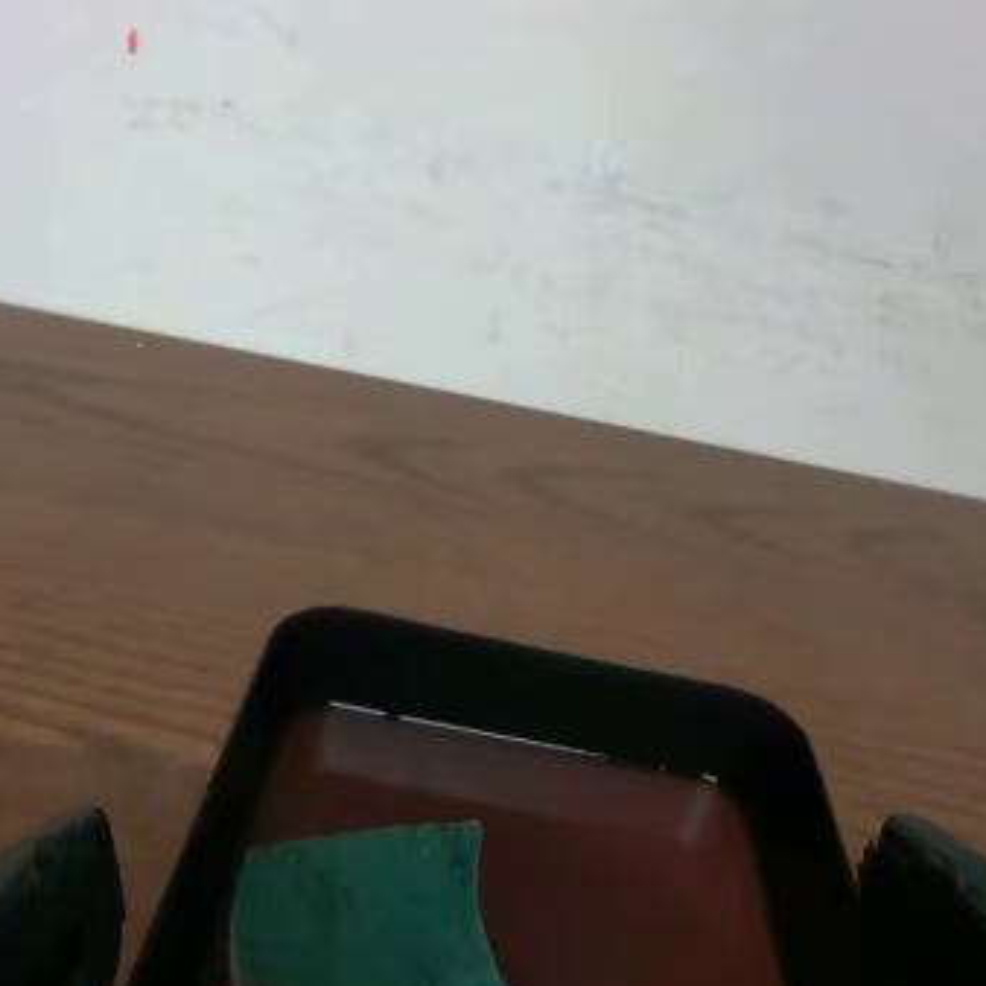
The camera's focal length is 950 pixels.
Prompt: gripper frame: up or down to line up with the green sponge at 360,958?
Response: down

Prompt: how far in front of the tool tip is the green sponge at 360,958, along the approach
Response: 92 mm

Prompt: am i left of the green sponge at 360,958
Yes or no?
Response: no

